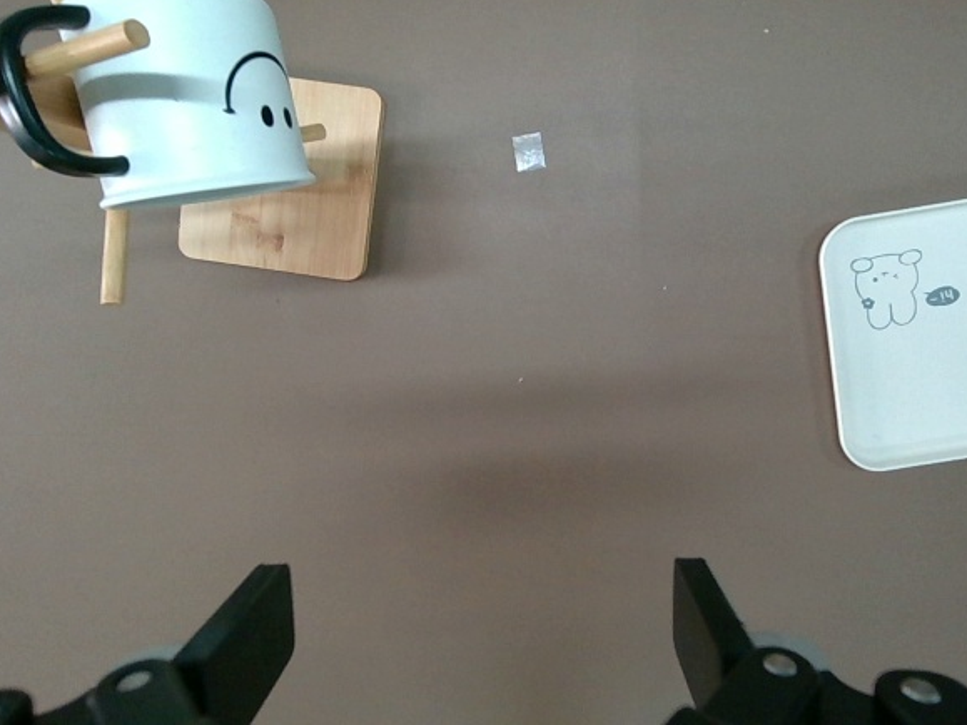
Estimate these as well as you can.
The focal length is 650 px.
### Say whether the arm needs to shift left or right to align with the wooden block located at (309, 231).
left

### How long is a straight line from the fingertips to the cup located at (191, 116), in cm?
about 22.3 cm

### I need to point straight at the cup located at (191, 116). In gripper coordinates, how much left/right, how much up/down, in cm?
left 12.9 cm / up 14.2 cm

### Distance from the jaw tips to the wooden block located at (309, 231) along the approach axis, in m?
about 0.393 m

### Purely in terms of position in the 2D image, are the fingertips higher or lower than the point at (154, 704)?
higher

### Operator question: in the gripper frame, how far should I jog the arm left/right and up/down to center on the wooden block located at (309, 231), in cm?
left 17.5 cm / up 11.3 cm

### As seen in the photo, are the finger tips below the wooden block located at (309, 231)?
yes

